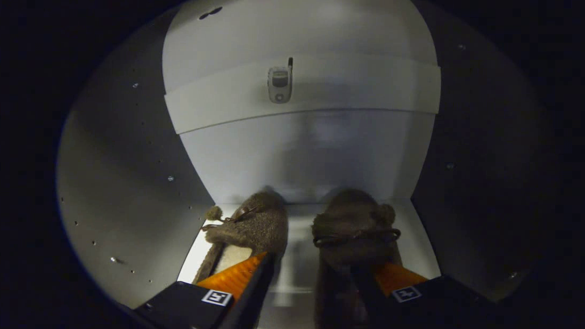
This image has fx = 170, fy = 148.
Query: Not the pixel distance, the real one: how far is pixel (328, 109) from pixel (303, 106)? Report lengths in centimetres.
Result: 2.7 centimetres
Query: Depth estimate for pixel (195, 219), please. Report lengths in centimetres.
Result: 23.8 centimetres
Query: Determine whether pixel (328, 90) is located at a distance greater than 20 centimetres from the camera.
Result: No
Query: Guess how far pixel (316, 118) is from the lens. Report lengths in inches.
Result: 7.2 inches
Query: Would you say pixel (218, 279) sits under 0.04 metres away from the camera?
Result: No
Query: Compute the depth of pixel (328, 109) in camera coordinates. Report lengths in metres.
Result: 0.174 metres
